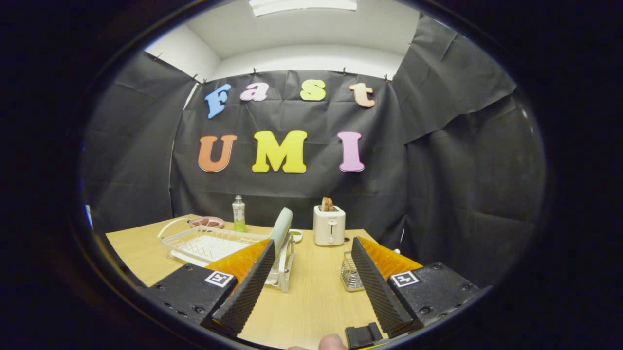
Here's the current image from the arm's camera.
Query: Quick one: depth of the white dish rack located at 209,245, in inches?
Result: 15.8
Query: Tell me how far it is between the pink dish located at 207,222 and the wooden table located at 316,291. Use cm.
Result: 72.0
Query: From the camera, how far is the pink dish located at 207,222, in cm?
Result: 67.0
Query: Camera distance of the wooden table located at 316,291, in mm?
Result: 266
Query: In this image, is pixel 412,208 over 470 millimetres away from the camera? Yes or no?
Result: yes
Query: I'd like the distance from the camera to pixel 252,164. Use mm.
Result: 901
